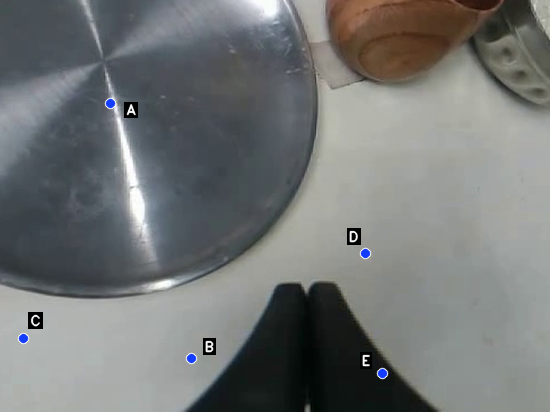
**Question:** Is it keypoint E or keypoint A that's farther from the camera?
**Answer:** keypoint A

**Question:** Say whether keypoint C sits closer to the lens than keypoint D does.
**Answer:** Yes

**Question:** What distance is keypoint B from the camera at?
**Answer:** I'd say 229 millimetres.

